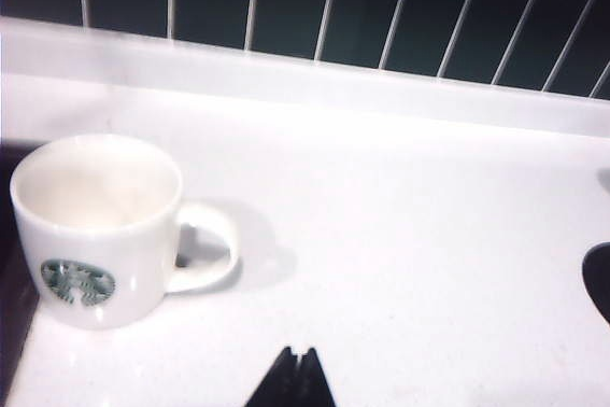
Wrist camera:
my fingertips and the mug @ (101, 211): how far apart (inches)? 9.6 in
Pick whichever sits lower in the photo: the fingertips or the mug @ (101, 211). the fingertips
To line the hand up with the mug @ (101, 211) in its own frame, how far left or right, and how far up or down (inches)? left: 5.7 in and down: 3.6 in
